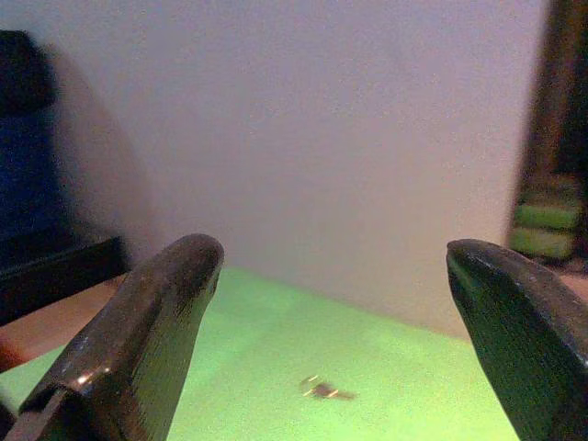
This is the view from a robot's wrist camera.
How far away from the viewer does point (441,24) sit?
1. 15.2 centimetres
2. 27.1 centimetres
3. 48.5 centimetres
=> 3
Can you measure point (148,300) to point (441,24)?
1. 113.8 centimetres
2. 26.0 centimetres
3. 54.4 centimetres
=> 3
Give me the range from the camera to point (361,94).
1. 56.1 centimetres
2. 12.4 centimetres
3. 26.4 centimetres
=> 1
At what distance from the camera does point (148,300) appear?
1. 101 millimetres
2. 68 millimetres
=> 2
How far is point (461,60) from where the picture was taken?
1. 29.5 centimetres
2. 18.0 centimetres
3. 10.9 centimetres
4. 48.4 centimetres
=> 4
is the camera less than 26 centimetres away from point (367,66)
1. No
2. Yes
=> 1
